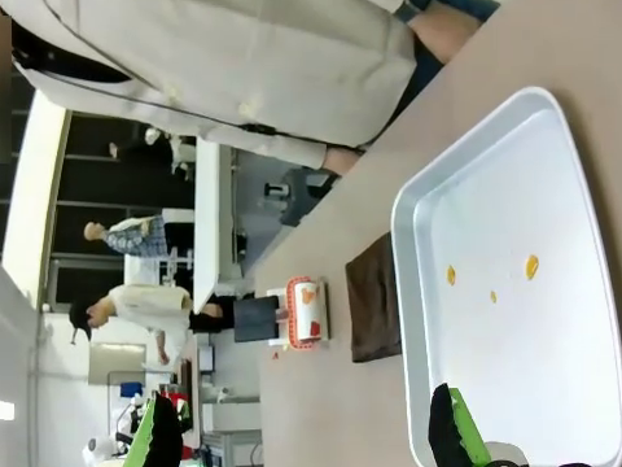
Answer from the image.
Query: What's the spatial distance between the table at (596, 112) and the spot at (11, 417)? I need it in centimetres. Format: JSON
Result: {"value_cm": 495.4}
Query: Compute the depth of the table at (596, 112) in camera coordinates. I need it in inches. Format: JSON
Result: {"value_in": 13.9}
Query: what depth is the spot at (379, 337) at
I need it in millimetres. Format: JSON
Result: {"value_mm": 649}
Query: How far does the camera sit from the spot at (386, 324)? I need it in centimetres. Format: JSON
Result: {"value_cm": 63.4}
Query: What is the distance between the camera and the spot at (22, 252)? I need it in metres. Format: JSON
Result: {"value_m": 4.682}
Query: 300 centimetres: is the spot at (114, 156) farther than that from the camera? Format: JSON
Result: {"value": true}
